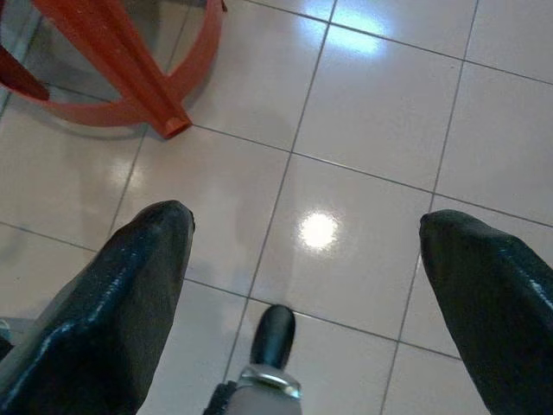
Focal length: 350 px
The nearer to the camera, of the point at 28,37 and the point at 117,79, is the point at 117,79.
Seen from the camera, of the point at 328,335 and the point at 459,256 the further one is the point at 328,335.
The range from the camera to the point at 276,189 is 68.0 cm.
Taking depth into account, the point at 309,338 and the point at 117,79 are 52.4 cm apart.
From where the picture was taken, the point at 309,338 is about 63.6 cm away.
